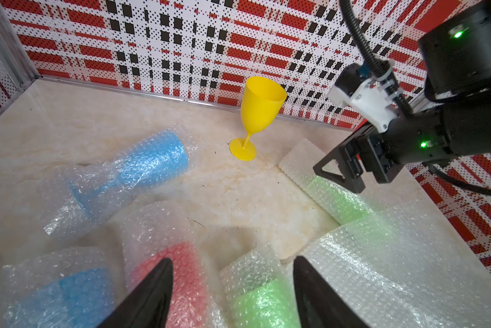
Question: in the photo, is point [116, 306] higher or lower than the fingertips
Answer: lower

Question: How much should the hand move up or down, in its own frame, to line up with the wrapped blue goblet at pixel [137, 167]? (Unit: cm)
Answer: down: 5.3 centimetres

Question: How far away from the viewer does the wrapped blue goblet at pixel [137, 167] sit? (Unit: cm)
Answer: 29.7 centimetres

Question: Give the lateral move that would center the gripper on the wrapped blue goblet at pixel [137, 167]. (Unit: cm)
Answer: left: 15.2 centimetres

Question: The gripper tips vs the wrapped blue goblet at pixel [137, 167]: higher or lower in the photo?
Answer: lower

